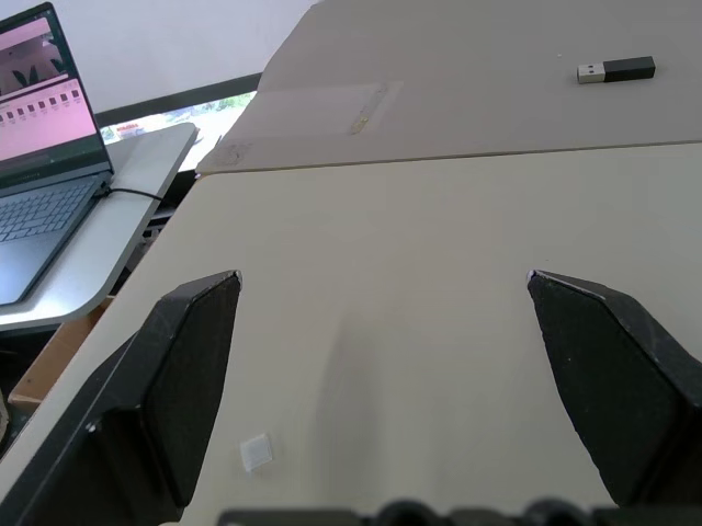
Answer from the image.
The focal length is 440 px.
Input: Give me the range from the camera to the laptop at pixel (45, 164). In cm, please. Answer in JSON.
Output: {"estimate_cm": 62.9}
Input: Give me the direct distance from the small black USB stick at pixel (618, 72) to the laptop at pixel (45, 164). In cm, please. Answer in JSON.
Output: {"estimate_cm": 71.4}
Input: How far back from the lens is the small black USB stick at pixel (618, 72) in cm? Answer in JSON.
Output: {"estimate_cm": 23.7}
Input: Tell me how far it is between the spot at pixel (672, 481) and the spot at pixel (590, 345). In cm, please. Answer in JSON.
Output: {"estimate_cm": 2.4}
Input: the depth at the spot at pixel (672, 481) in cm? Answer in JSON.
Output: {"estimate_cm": 6.3}
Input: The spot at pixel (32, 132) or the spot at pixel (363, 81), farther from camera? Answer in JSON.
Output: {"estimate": "spot at pixel (32, 132)"}
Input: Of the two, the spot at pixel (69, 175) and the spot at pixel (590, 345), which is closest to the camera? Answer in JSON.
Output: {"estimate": "spot at pixel (590, 345)"}
